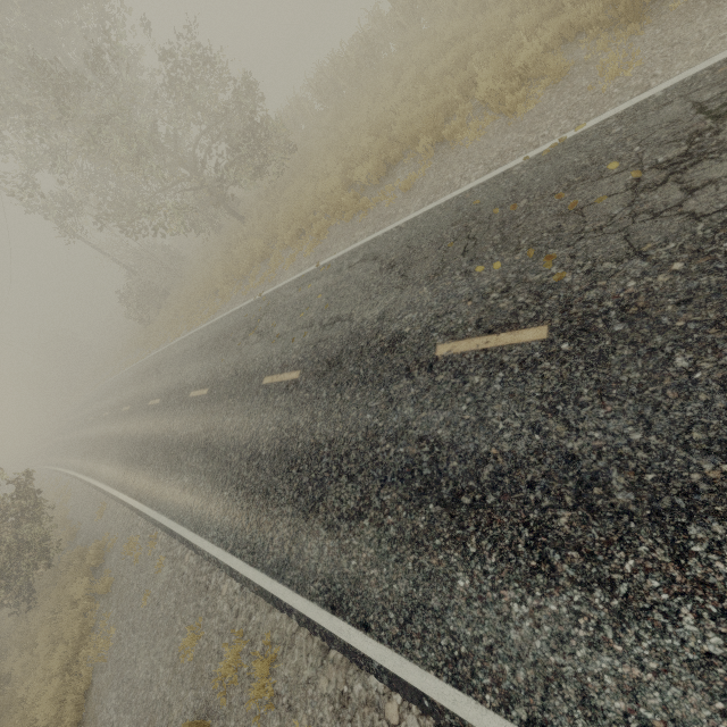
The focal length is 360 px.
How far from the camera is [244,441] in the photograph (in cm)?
801

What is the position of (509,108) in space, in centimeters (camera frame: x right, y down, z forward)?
(287, -501, 714)

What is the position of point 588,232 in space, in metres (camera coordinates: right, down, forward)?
(2.71, -1.58, 4.37)

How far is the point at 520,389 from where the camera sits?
402 centimetres

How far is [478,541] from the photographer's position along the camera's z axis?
3.62 meters

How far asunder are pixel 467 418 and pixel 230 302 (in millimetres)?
13453

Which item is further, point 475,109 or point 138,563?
point 138,563

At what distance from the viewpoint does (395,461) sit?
4793mm

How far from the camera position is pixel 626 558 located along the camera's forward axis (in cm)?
280

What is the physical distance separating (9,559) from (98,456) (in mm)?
7234

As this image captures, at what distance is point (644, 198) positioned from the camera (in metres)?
4.08

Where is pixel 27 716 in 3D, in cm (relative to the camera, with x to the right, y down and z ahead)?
(-770, 810, 834)

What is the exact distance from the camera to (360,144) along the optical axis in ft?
39.0

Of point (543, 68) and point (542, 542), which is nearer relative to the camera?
point (542, 542)

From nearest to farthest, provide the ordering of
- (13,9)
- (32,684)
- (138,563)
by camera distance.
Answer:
1. (138,563)
2. (32,684)
3. (13,9)

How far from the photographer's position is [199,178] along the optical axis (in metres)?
18.2

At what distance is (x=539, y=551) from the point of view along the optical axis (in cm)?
322

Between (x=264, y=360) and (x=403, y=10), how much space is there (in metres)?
15.1

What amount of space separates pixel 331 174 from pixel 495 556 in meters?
13.6

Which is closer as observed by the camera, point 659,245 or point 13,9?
point 659,245

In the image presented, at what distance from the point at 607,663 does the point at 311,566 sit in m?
3.53

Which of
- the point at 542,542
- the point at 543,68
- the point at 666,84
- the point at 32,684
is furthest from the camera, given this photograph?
the point at 32,684

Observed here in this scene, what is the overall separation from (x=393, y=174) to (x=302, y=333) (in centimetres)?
515
